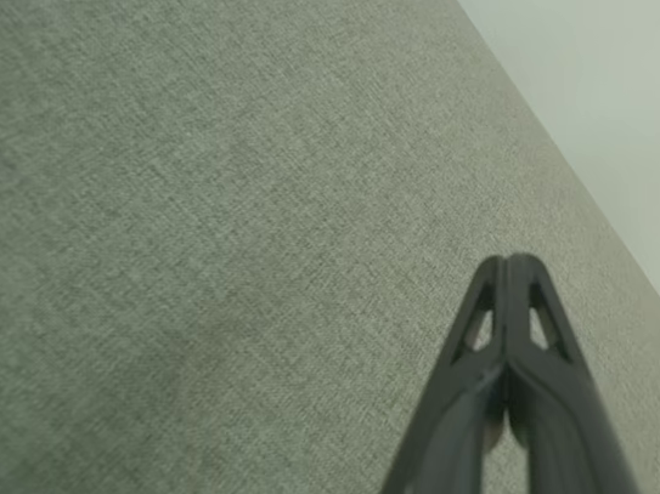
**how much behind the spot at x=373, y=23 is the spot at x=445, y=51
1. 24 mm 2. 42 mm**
2. 42 mm

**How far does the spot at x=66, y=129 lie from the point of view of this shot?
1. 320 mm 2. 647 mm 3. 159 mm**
3. 159 mm

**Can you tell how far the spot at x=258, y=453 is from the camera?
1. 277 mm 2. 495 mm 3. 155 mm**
3. 155 mm

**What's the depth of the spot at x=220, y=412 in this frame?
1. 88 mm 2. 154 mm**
2. 154 mm

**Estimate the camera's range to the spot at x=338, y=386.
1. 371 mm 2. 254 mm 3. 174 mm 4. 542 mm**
3. 174 mm

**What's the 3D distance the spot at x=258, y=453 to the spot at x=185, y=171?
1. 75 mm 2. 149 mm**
1. 75 mm

